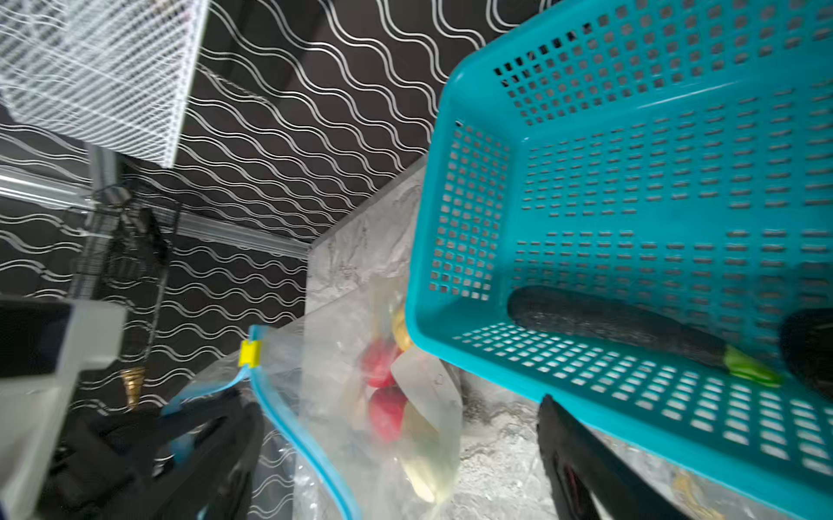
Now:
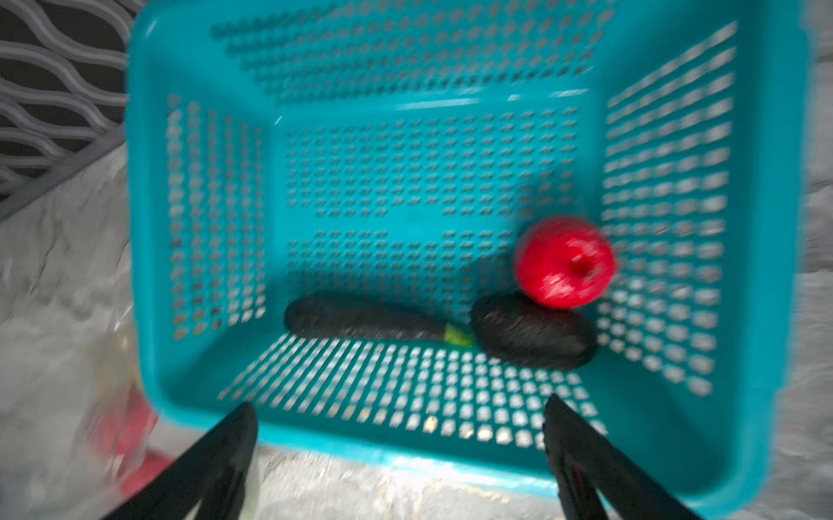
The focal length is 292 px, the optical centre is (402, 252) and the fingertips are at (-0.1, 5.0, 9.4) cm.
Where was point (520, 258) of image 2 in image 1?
out of view
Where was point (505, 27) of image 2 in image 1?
out of view
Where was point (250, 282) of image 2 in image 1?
[481, 268]
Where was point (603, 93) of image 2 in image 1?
out of view
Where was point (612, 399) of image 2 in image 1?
out of view
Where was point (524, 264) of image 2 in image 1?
out of view
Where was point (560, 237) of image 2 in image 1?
out of view
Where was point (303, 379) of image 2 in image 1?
[524, 349]
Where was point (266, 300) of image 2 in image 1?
[491, 288]
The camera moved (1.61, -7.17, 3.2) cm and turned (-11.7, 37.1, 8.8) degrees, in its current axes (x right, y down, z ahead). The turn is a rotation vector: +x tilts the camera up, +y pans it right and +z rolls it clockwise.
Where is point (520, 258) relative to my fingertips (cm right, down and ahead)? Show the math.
Match in image 1: out of view, so can't triangulate
Depth by eye ≈ 20.7 cm
Right of the camera = (x - centre x) * depth / focal length = (520 - 402) * 20.7 / 292 = 8.4 cm
Down from the camera = (y - centre y) * depth / focal length = (258 - 252) * 20.7 / 292 = 0.4 cm
From the fingertips = (right, down, depth) - fingertips = (8.4, 0.4, 20.7) - (-0.1, 5.0, 9.4) = (8.5, -4.6, 11.3) cm
Would the fingertips close on that exact spot? no
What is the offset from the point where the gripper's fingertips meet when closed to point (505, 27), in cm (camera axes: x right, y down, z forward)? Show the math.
Match in image 1: out of view, so can't triangulate
Depth by eye ≈ 18.0 cm
Right of the camera ≈ 6.4 cm
Down from the camera ≈ -13.0 cm
From the fingertips = (right, down, depth) - fingertips = (6.4, -13.0, 18.0) - (-0.1, 5.0, 9.4) = (6.5, -18.0, 8.6) cm
Would the fingertips close on that exact spot? no
